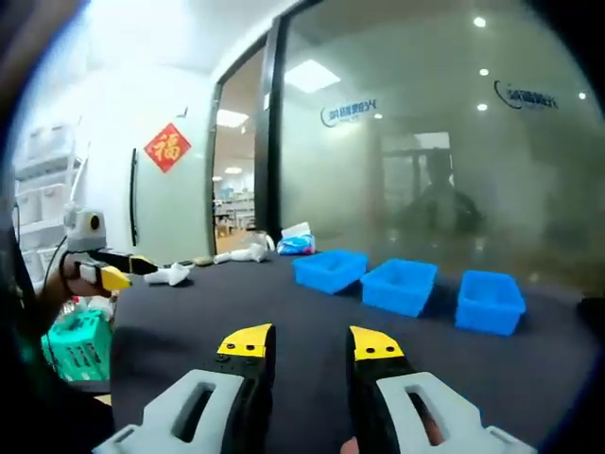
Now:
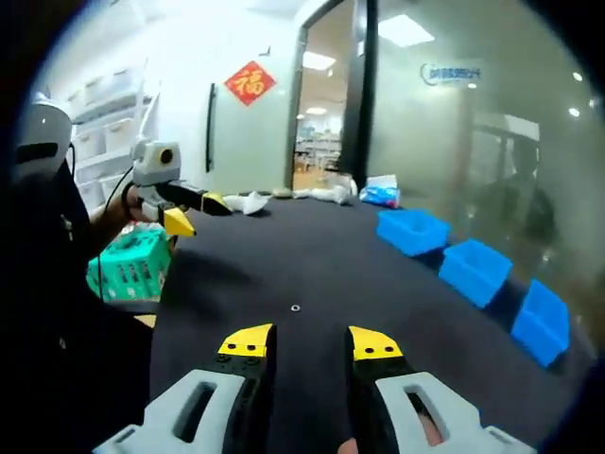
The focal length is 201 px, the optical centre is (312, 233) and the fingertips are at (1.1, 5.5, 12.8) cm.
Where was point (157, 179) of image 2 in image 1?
[89, 245]
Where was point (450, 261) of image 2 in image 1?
[371, 286]
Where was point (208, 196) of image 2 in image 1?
[135, 257]
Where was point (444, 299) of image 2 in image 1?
[375, 320]
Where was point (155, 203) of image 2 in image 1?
[91, 264]
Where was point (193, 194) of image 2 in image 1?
[121, 257]
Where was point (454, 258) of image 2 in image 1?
[375, 283]
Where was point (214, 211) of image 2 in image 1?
[142, 271]
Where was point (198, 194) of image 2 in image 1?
[125, 257]
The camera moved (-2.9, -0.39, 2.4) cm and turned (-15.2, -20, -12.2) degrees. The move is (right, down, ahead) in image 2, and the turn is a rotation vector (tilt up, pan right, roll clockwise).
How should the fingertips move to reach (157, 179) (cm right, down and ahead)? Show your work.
Match in image 1: (89, 245)
Lens distortion: too large to triangulate
Depth ~ 20.7 cm
Right of the camera ~ -21.3 cm
Down from the camera ~ -7.4 cm
Offset = (right, down, depth) - fingertips = (-21.3, -7.4, 20.7) - (1.1, 5.5, 12.8) = (-22.4, -12.9, 7.9) cm
If I closed now, would that point be between the fingertips? no
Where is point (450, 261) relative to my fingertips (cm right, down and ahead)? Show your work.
Match in image 1: (371, 286)
Lens distortion: too large to triangulate
Depth ~ 27.1 cm
Right of the camera ~ 22.7 cm
Down from the camera ~ 4.7 cm
Offset = (right, down, depth) - fingertips = (22.7, 4.7, 27.1) - (1.1, 5.5, 12.8) = (21.6, -0.8, 14.3) cm
If I closed now, would that point be between the fingertips? no
